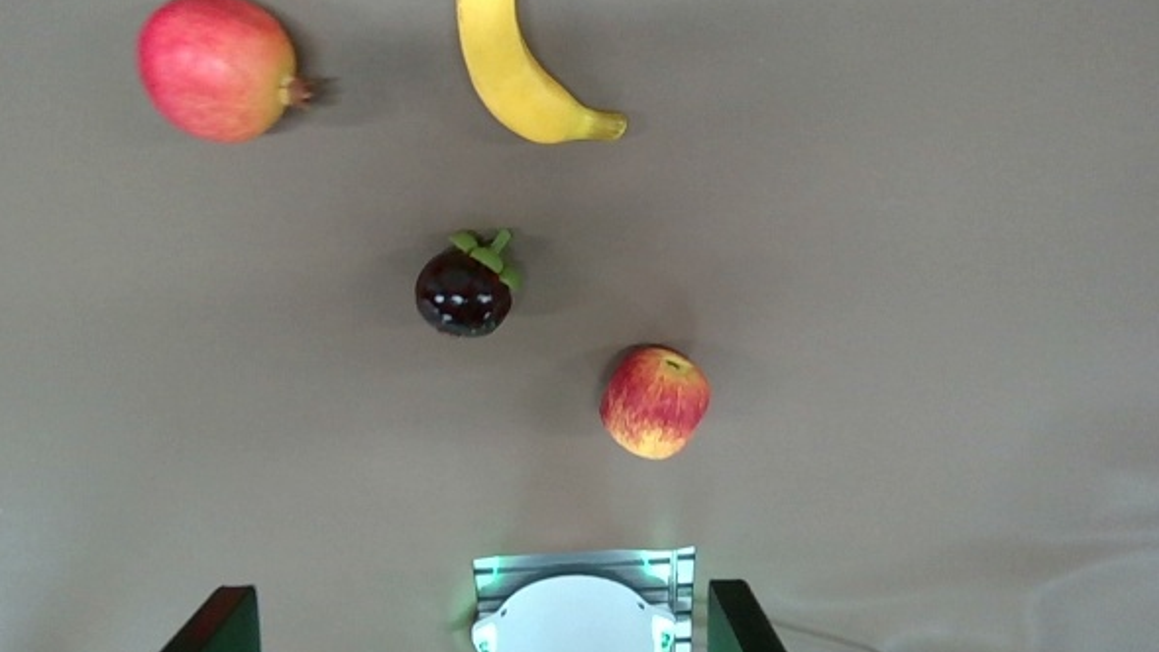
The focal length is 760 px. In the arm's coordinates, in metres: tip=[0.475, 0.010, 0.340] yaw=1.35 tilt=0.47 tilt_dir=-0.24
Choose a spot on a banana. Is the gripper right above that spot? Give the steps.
Banana: at (519, 93)
Going straight down, the gripper lands at: (519, 127)
Gap right in the picture ≈ 0.000 m
Gap up in the picture ≈ 0.021 m
Picture right, in the arm's axes = (cos(yaw), sin(yaw)) = (cos(1.35), sin(1.35)) = (0.219, 0.976)
Picture up, in the arm's axes = (-sin(yaw), cos(yaw)) = (-0.976, 0.219)
Move = gap right × picture right + gap up × picture up = 0.000 × (0.219, 0.976) + 0.021 × (-0.976, 0.219) = (-0.020, 0.005) m
Target = tip + move = (0.475, 0.010) + (-0.020, 0.005) = (0.455, 0.015) m
Length of the move = √((-0.020)² + 0.005²) = 0.021 m
Lined up (within 0.02 m)? 0.021 ≥ 0.02, so no
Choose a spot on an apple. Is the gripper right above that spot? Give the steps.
Apple: at (655, 401)
Going straight down, the gripper lands at: (519, 127)
Gap right in the picture ≈ 0.084 m
Gap up in the picture ≈ -0.178 m
Picture right, in the arm's axes = (cos(yaw), sin(yaw)) = (cos(1.35), sin(1.35)) = (0.219, 0.976)
Picture up, in the arm's axes = (-sin(yaw), cos(yaw)) = (-0.976, 0.219)
Move = gap right × picture right + gap up × picture up = 0.084 × (0.219, 0.976) + (-0.178) × (-0.976, 0.219) = (0.192, 0.043) m
Target = tip + move = (0.475, 0.010) + (0.192, 0.043) = (0.667, 0.053) m
Length of the move = √(0.192² + 0.043²) = 0.197 m
Lined up (within 0.02 m)? 0.197 ≥ 0.02, so no
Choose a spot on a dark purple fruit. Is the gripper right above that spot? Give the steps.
Dark purple fruit: at (466, 283)
Going straight down, the gripper lands at: (519, 127)
Gap right in the picture ≈ -0.036 m
Gap up in the picture ≈ -0.091 m
Picture right, in the arm's axes = (cos(yaw), sin(yaw)) = (cos(1.35), sin(1.35)) = (0.219, 0.976)
Picture up, in the arm's axes = (-sin(yaw), cos(yaw)) = (-0.976, 0.219)
Move = gap right × picture right + gap up × picture up = -0.036 × (0.219, 0.976) + (-0.091) × (-0.976, 0.219) = (0.081, -0.055) m
Target = tip + move = (0.475, 0.010) + (0.081, -0.055) = (0.556, -0.045) m
Length of the move = √(0.081² + (-0.055)²) = 0.098 m
Lined up (within 0.02 m)? 0.098 ≥ 0.02, so no
